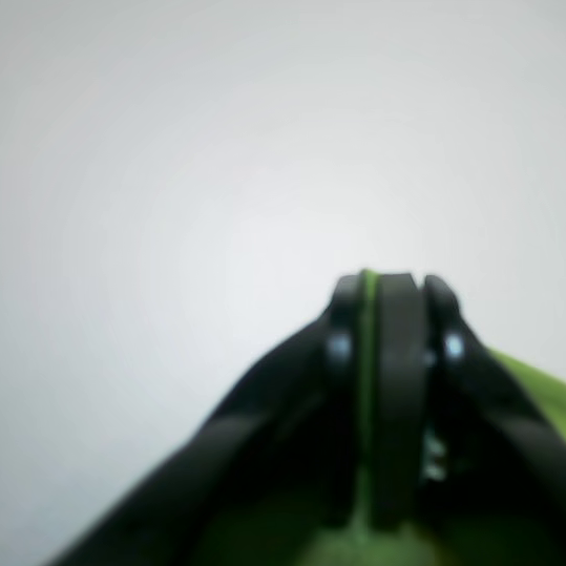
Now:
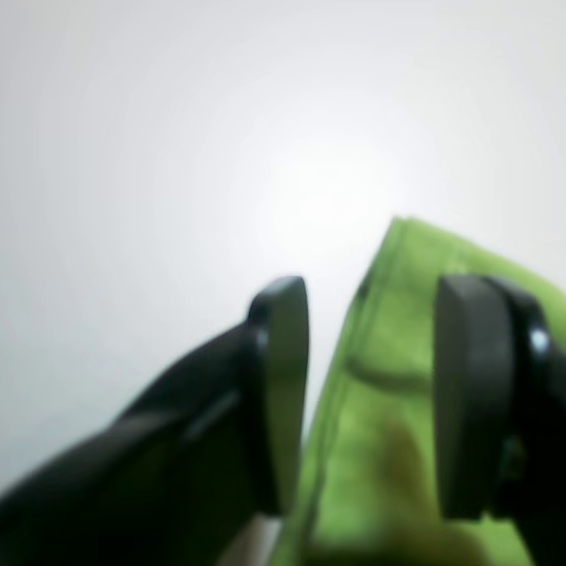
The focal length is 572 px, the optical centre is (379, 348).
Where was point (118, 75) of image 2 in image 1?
out of view
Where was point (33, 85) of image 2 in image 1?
out of view
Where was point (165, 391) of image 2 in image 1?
on the gripper
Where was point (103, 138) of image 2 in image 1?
out of view
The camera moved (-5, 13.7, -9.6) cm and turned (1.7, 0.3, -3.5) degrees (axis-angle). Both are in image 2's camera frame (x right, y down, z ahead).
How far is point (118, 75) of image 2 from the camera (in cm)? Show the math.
Same point in image 1: out of view, so can't triangulate
Depth ~ 18.2 cm
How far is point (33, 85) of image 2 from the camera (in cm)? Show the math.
Same point in image 1: out of view, so can't triangulate
Depth ~ 17.6 cm
